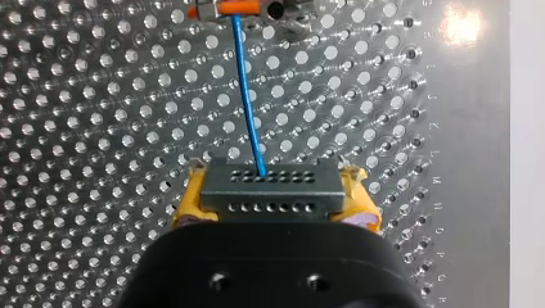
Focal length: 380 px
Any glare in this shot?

Yes, a bright spot at upper right.

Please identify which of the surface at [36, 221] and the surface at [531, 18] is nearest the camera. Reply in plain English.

Of the two, the surface at [36, 221] and the surface at [531, 18], the one nearest the camera is the surface at [531, 18].

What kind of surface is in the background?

It's a shiny metal sheet with a grid of round holes.

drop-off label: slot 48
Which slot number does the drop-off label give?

The label gives slot 48.

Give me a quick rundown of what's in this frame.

A grey metal block with rows of holes sits between yellow-orange pieces, just above a black part at the bottom edge. A blue cable or tube runs up from the block toward an orange item at the top. Behind it all is a shiny metal panel full of holes, with letters down its right side.

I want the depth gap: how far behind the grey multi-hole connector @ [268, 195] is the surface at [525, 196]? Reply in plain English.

Relative to the grey multi-hole connector @ [268, 195], the surface at [525, 196] is further back by 6.0 in.

